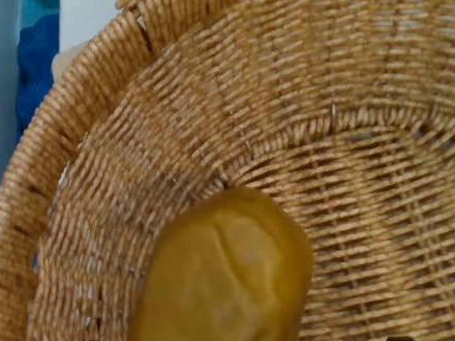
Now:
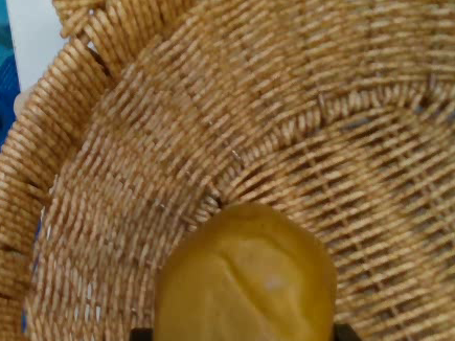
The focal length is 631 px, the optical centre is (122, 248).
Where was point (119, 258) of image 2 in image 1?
[127, 220]
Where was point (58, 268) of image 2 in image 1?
[72, 217]
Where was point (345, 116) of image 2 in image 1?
[352, 128]
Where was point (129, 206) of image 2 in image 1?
[144, 174]
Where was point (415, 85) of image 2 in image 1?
[418, 112]
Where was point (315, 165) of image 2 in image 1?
[317, 167]
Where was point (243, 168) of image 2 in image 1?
[252, 159]
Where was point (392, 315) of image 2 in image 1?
[360, 311]
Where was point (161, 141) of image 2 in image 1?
[184, 121]
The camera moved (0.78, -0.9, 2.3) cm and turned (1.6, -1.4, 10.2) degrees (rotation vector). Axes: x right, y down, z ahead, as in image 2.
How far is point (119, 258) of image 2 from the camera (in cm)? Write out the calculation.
In image 1: (127, 220)
Lens distortion: small
Corrected for the turn = (127, 220) rotated by (-1.6, 1.4, -10.2) degrees = (139, 236)
Parallax in y = 236 - 258 = -22 px
Pixels from centre = 236 - 248 = -12 px
Depth = (focal length * move down - pixels from centre * move ahead) / parallax = (631 * (-0.9) - (-12) * 2.3) / (-22) = (-567.9 - (-27.6)) / (-22) = -540.3 / (-22) = 24.6 cm
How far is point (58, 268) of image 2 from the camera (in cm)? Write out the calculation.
In image 1: (72, 217)
Lens distortion: small
Corrected for the turn = (72, 217) rotated by (-1.6, 1.4, -10.2) degrees = (84, 243)
Parallax in x = 84 - 58 = 26 px
Pixels from centre = 84 - 122 = -38 px
Depth = (focal length * move right - pixels from centre * move ahead) / parallax = (631 * 0.78 - (-38) * 2.3) / 26 = (492.18 - (-87.4)) / 26 = 579.58 / 26 = 22.3 cm
